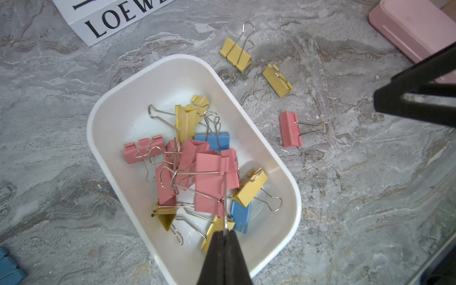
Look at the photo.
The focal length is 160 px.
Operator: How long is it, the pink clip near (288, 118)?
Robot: Roughly 52 mm.
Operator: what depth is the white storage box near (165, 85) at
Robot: Roughly 220 mm.
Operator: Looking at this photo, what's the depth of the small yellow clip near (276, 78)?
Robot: Roughly 252 mm.
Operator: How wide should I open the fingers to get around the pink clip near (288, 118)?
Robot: Roughly 29 mm.
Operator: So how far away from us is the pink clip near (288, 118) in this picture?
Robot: Roughly 243 mm.
